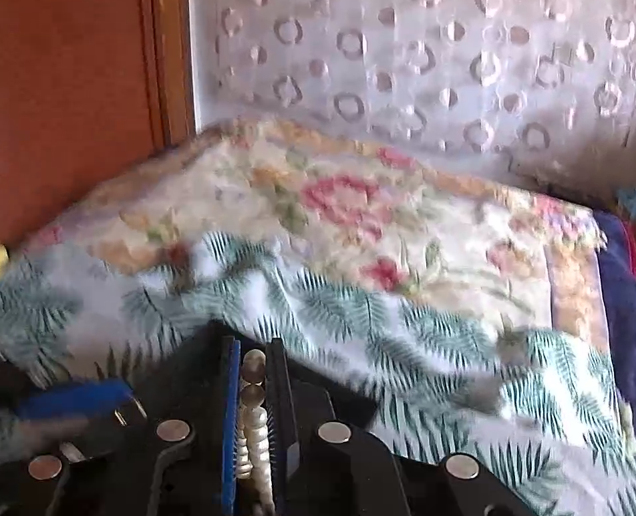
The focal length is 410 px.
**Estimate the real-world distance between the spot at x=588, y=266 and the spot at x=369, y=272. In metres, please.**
Estimated: 0.630 m.

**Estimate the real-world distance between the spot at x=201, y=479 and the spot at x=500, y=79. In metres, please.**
Estimated: 1.963 m.

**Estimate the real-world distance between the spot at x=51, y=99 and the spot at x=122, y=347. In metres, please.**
Estimated: 0.843 m.

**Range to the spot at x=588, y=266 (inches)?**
36.5 in or so.

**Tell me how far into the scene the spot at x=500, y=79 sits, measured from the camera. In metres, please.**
Depth: 1.615 m.

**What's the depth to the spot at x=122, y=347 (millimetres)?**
It's roughly 302 mm from the lens.

